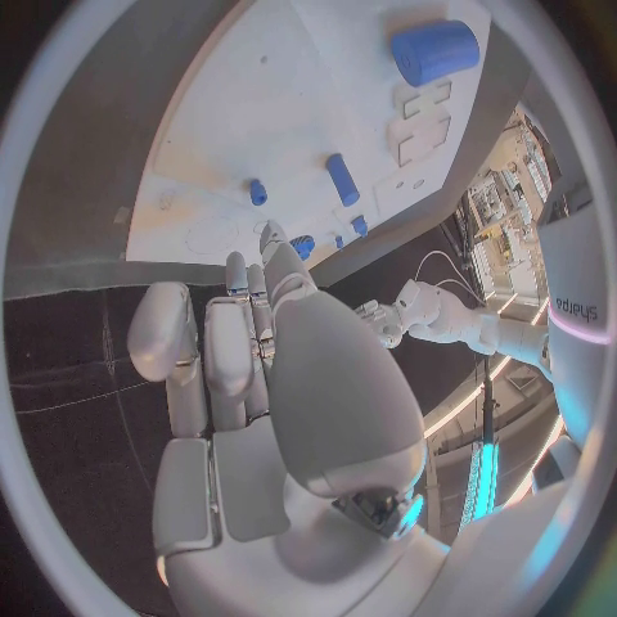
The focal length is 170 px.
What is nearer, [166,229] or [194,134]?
[194,134]

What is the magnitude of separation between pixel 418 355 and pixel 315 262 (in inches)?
32.29

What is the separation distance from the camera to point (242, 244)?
0.231 metres

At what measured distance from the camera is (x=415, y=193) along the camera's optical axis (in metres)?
0.267

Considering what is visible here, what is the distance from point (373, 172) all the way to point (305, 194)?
9.4 cm

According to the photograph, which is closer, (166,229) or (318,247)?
(166,229)

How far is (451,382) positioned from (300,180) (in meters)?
1.189

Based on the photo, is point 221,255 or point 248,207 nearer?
point 248,207

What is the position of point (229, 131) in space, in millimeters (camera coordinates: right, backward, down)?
(-51, -92, -99)

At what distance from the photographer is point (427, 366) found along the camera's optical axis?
0.839 m

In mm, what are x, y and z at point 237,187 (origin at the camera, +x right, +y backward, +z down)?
(-61, -141, -90)

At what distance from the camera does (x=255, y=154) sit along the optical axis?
119mm

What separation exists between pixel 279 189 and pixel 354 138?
0.087 m

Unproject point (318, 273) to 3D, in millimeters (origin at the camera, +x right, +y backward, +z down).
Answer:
(49, -539, -87)

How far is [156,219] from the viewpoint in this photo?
0.125 meters

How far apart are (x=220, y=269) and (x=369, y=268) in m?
0.681

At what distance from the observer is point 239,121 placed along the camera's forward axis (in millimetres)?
89

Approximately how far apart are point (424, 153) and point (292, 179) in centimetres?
18.8

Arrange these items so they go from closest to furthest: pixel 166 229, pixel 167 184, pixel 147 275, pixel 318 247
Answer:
pixel 167 184 → pixel 166 229 → pixel 147 275 → pixel 318 247

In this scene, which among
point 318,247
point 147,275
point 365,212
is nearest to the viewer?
point 147,275

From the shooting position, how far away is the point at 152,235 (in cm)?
13.8

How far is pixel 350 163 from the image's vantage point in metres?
0.165

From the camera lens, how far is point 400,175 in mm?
202
